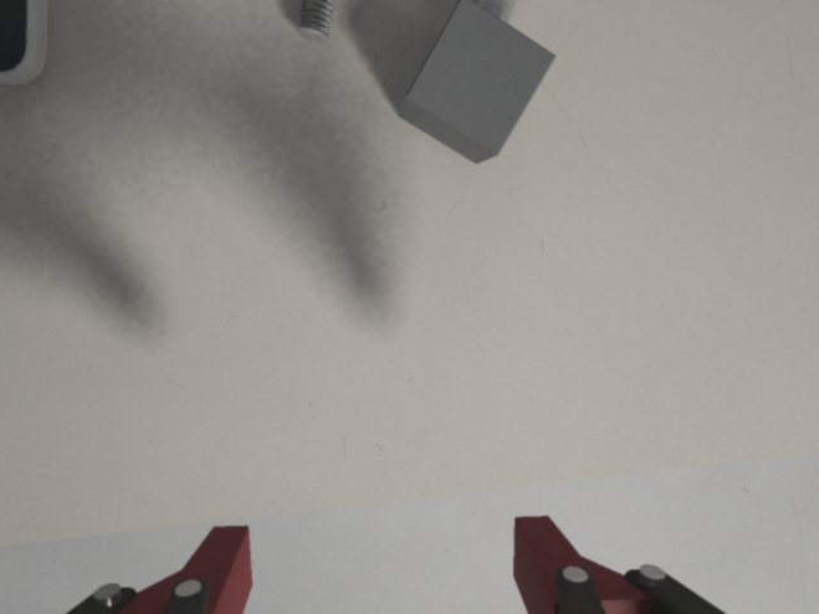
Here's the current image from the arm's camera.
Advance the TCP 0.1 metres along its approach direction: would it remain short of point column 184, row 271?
no
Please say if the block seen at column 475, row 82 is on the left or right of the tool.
right
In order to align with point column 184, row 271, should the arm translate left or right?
left
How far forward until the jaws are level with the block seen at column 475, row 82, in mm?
roughly 28 millimetres
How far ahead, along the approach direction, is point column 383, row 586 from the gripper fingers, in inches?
roughly 2.4 inches
